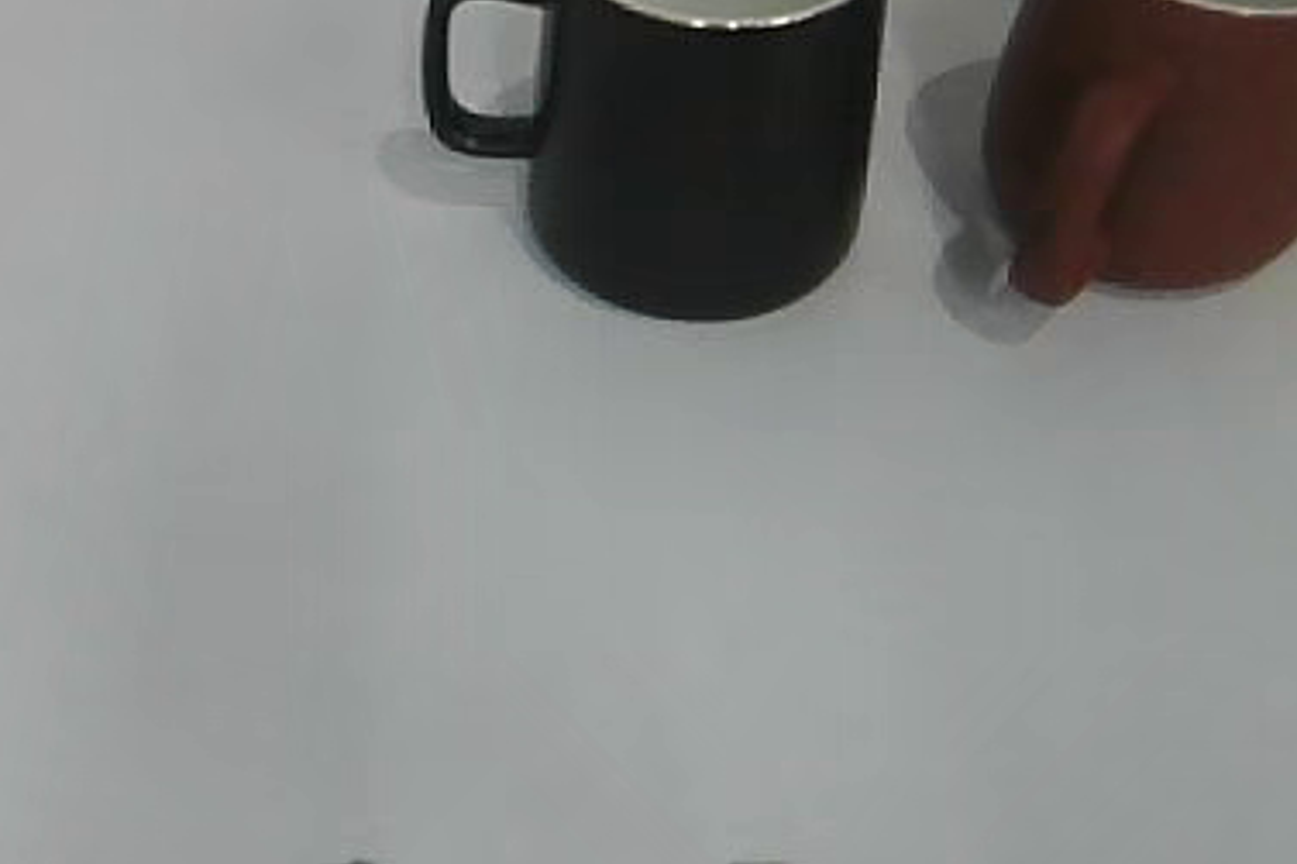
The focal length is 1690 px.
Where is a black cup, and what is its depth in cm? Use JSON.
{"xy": [696, 80], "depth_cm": 38.6}
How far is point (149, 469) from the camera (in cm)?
39.7
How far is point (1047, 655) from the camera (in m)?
0.36
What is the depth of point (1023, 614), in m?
0.37
